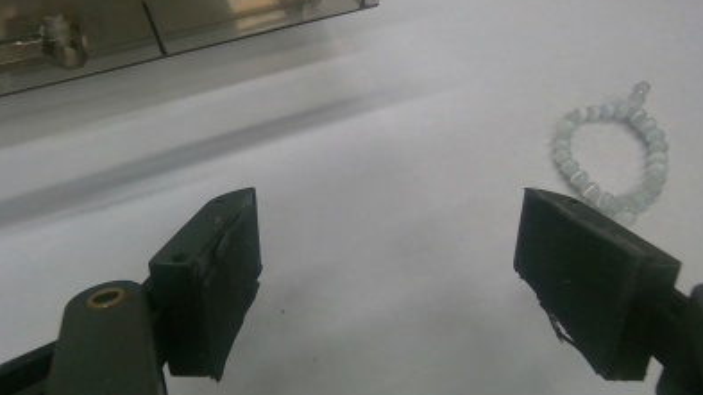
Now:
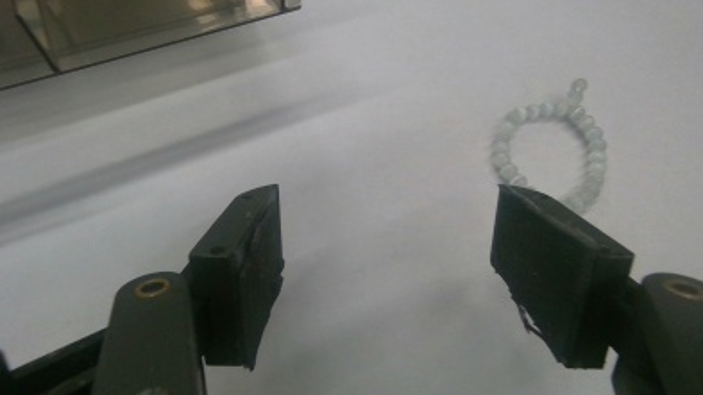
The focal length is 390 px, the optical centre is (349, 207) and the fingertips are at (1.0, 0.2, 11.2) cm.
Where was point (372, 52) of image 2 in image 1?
[438, 50]
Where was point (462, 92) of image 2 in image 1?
[523, 90]
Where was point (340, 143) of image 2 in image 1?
[406, 134]
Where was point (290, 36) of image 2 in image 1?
[358, 33]
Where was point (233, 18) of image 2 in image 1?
[300, 16]
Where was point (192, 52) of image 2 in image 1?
[264, 45]
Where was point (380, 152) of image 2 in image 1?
[443, 144]
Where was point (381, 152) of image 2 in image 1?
[445, 144]
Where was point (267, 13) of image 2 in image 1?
[338, 11]
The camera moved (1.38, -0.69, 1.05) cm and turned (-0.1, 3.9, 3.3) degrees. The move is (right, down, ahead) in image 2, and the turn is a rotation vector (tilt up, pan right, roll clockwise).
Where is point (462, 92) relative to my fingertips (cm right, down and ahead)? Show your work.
Same point in image 1: (523, 90)
Lens distortion: small
Corrected for the turn = (523, 90) rotated by (0.1, -3.9, -3.3) degrees = (485, 84)
Parallax in x = 485 - 462 = 23 px
Pixels from centre = 485 - 349 = 136 px
Depth = (focal length * move right - pixels from centre * move ahead) / parallax = (390 * 1.38 - 136 * 1.05) / 23 = (538.2 - 142.8) / 23 = 395.4 / 23 = 17.2 cm
Right of the camera = (x - centre x) * depth / focal length = (462 - 349) * 17.2 / 390 = 5.0 cm
Down from the camera = (y - centre y) * depth / focal length = (92 - 207) * 17.2 / 390 = -5.1 cm
From the fingertips = (right, down, depth) - fingertips = (5.0, -5.1, 17.2) - (1.0, 0.2, 11.2) = (4.0, -5.3, 6.0) cm
Is that point where the fingertips would close? no
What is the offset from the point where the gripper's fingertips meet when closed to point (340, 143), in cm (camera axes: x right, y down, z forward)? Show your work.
Same point in image 1: (406, 134)
Lens distortion: small
Corrected for the turn = (406, 134) rotated by (0.1, -3.9, -3.3) degrees = (375, 131)
Parallax in x = 375 - 340 = 35 px
Pixels from centre = 375 - 349 = 26 px
Depth = (focal length * move right - pixels from centre * move ahead) / parallax = (390 * 1.38 - 26 * 1.05) / 35 = (538.2 - 27.3) / 35 = 510.9 / 35 = 14.6 cm
Right of the camera = (x - centre x) * depth / focal length = (340 - 349) * 14.6 / 390 = -0.3 cm
Down from the camera = (y - centre y) * depth / focal length = (143 - 207) * 14.6 / 390 = -2.4 cm
From the fingertips = (right, down, depth) - fingertips = (-0.3, -2.4, 14.6) - (1.0, 0.2, 11.2) = (-1.3, -2.6, 3.4) cm
Is that point where the fingertips would close? no
